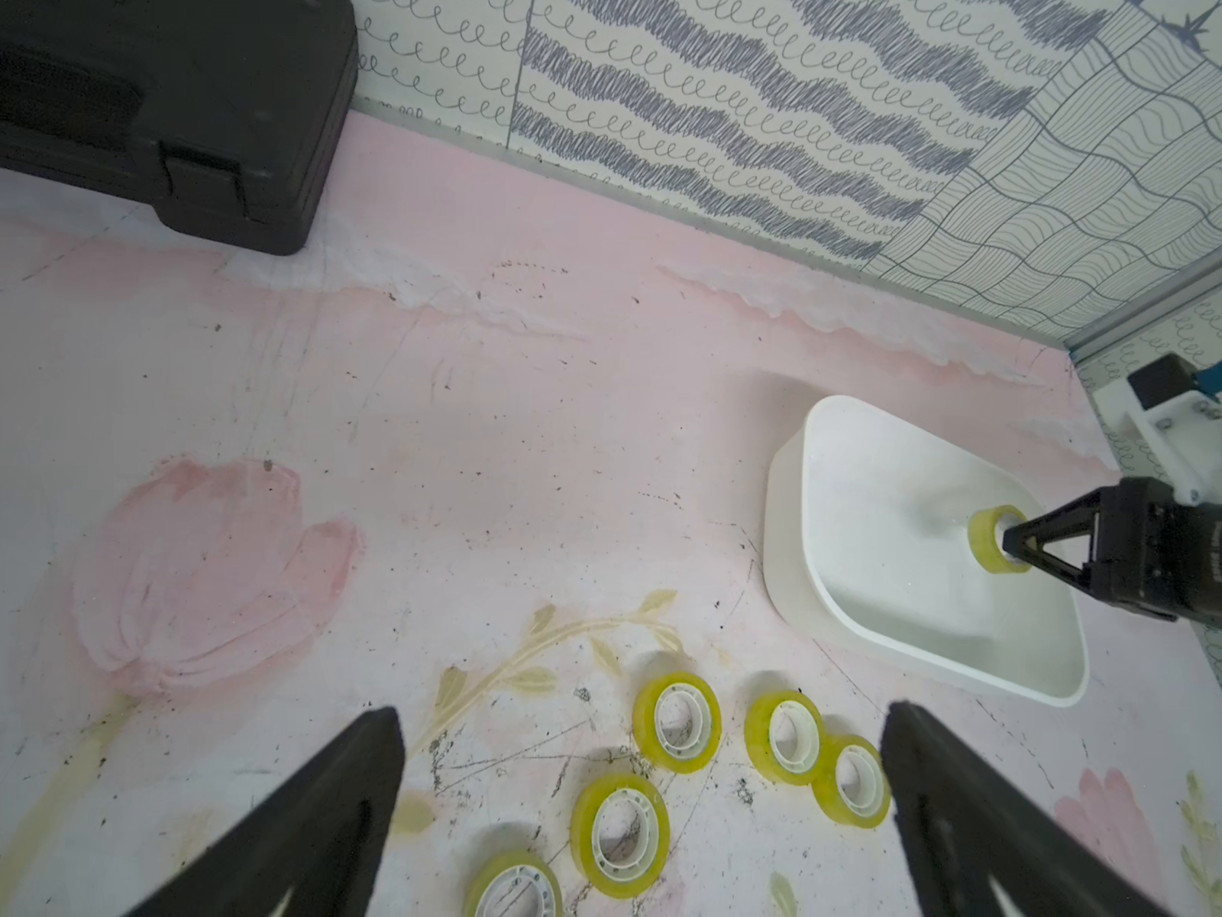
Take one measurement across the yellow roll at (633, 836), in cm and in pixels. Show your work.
Physical span ≈ 5.1 cm
Opposite edges: (570, 836), (669, 836)
Span in the image = 669 − 570 = 99 px
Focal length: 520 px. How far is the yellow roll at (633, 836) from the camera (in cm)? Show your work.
Distance = focal length × physical span ÷ span in the image = 520 × 5.1 ÷ 99 = 26.8 cm
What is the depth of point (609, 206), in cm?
46.2
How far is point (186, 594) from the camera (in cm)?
24.1
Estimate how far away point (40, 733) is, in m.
0.206
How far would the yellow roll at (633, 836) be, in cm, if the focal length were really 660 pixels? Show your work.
Distance = focal length × physical span ÷ span in the image = 660 × 5.1 ÷ 99 = 34.0 cm
